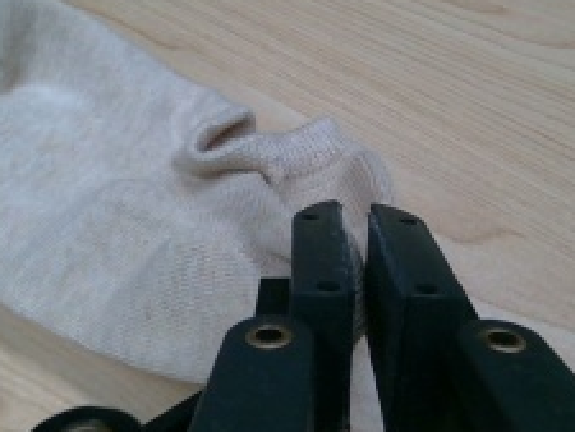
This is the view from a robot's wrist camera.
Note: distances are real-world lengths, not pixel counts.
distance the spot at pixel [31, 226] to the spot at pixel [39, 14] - 7.1 centimetres
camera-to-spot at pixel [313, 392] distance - 6.5 centimetres
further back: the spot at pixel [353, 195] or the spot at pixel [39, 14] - the spot at pixel [39, 14]
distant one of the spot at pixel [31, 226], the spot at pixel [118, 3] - the spot at pixel [118, 3]
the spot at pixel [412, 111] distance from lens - 18.5 centimetres
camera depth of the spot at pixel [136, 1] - 22.5 centimetres
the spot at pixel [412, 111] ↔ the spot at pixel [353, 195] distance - 6.2 centimetres
